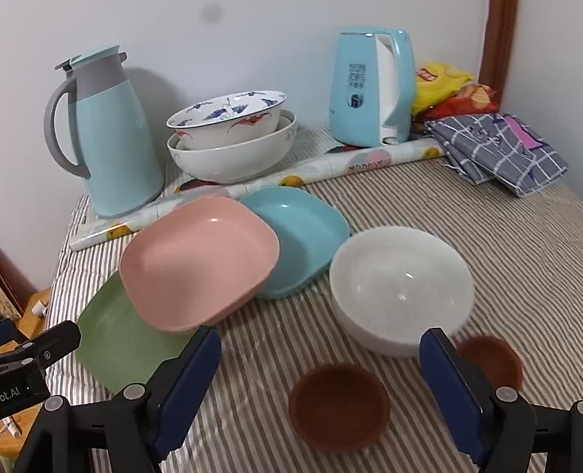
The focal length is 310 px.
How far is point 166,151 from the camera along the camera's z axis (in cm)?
51.6

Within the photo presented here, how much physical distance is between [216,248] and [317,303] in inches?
4.51

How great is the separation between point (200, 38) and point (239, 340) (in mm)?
455

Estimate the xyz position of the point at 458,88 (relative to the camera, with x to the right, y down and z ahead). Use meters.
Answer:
(0.327, -0.304, 0.497)

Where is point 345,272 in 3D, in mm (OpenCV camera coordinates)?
(46, 31, 256)

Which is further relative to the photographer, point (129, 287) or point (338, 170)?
point (338, 170)

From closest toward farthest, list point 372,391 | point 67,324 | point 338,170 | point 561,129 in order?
point 67,324, point 372,391, point 338,170, point 561,129

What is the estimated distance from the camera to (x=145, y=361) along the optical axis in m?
0.245

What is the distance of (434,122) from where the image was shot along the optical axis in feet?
1.476

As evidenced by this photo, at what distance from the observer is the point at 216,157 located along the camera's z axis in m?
0.363

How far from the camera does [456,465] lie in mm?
163

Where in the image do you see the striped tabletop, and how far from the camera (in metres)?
(537,269), 0.291 metres

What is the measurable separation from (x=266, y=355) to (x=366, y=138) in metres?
0.374

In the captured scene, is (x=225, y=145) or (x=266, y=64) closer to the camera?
(x=225, y=145)

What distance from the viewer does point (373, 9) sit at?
0.456 m

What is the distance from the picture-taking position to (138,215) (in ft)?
1.225

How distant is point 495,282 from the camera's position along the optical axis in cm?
28.7

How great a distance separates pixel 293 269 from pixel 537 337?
0.901 feet
